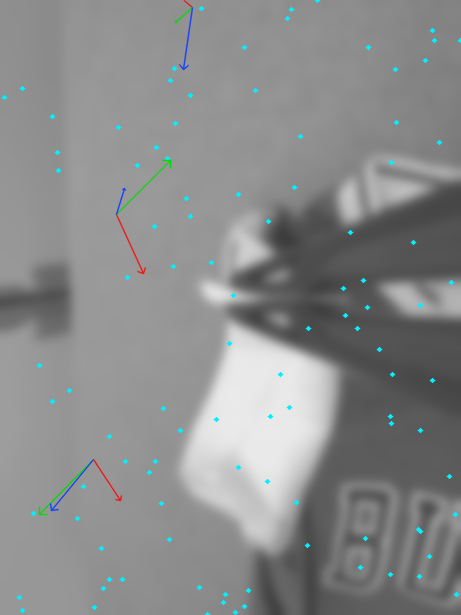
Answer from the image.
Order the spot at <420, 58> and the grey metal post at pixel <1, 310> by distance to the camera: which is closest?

spot at <420, 58>

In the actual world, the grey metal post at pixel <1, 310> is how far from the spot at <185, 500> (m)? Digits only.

0.407

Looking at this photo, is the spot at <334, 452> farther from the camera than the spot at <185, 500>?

no

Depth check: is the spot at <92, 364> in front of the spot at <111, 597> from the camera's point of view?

yes

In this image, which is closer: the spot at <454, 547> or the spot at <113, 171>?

spot at <454, 547>

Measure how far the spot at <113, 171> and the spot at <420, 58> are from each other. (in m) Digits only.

0.188

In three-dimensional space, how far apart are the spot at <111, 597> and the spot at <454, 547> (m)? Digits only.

0.333

